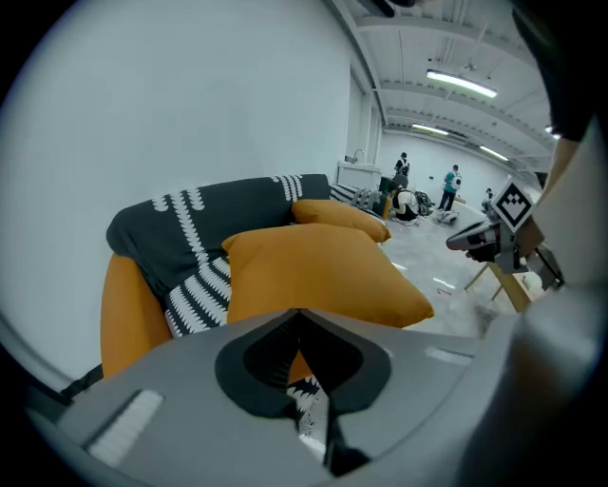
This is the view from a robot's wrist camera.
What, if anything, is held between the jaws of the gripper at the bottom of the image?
The gripper is not holding anything.
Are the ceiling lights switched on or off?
The ceiling lights are switched on.
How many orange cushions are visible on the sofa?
Two orange cushions are visible on the sofa.
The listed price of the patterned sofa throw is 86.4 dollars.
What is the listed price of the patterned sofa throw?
The listed price of the patterned sofa throw is 86.4 dollars.
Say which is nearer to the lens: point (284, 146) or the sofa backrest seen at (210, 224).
sofa backrest seen at (210, 224)
